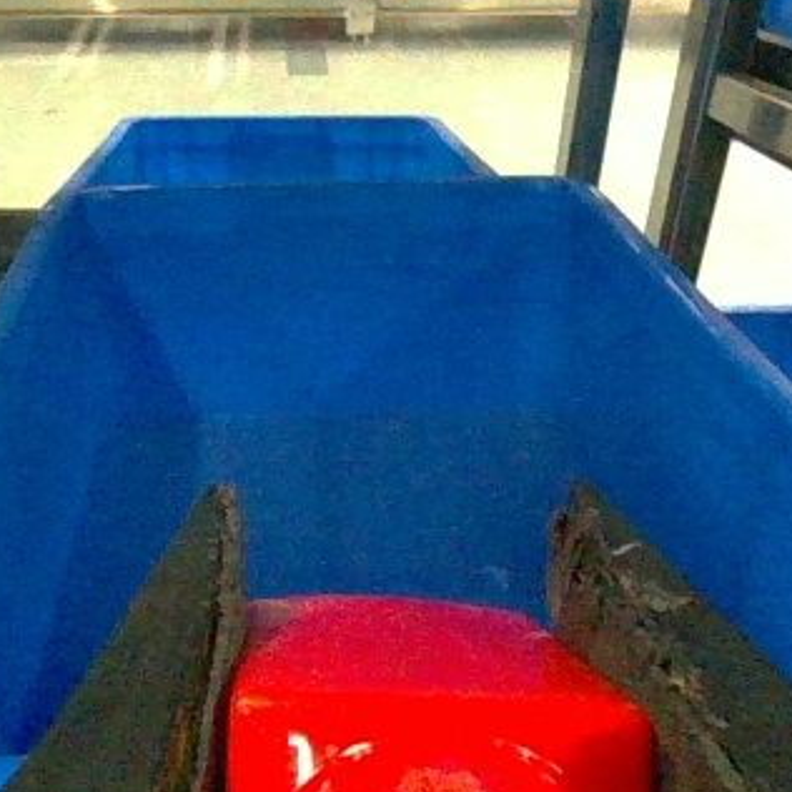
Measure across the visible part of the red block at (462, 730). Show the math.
Physical size ≈ 3.1 cm
Endpoints: (229, 730), (650, 730)
Size in pixels = 650 - 229 = 421 px
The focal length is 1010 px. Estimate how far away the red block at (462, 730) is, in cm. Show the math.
Depth = focal length · physical size / size in pixels = 1010 · 3.1 / 421 = 7.4 cm
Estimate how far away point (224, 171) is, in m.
1.076
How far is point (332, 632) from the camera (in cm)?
8.4
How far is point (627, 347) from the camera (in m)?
0.532
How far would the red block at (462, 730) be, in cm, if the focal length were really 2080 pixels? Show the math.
Depth = focal length · physical size / size in pixels = 2080 · 3.1 / 421 = 15.3 cm
